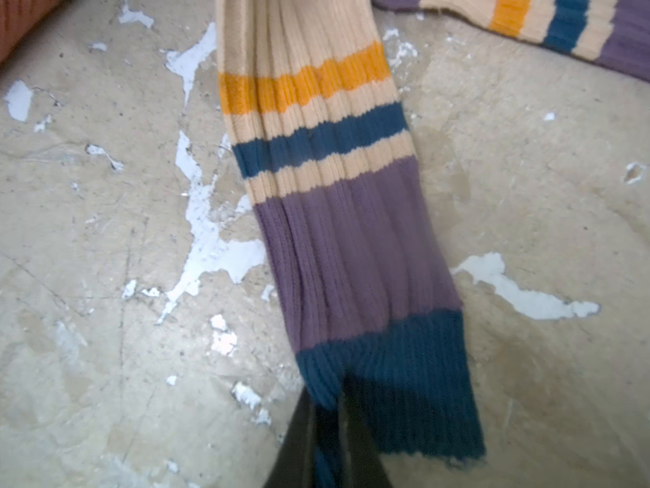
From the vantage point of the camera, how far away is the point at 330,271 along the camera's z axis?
0.096 m

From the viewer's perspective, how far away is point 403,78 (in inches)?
4.53

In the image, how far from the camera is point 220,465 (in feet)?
0.316

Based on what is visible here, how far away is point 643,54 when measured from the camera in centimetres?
10.9

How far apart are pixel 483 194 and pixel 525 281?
3.4cm

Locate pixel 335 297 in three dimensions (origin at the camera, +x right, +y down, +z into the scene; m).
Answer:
(0.004, 0.017, 0.094)

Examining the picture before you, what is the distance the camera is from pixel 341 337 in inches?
3.57

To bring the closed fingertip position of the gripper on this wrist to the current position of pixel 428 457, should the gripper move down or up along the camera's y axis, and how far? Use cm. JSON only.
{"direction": "down", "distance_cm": 1.9}

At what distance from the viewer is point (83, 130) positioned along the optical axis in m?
0.113

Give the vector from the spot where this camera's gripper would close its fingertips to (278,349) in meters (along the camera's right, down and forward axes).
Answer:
(-0.017, -0.014, 0.006)

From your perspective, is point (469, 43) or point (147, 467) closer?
point (147, 467)

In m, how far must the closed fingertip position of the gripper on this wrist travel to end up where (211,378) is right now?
0.042

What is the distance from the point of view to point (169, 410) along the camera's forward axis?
0.324 feet

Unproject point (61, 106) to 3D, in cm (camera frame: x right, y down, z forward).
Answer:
(-11.2, -5.4, 11.5)

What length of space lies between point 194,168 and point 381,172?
7.5 cm

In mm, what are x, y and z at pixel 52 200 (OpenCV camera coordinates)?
(-110, -16, 109)

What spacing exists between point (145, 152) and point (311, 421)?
4.44 inches

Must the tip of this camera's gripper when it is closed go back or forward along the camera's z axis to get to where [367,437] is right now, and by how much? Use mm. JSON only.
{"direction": "back", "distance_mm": 26}

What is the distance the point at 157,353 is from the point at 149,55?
11.6 centimetres

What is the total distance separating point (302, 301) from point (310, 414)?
3.2cm

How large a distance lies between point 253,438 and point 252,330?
0.035 m

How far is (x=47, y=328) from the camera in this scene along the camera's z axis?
0.337ft

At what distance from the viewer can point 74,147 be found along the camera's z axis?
112 millimetres
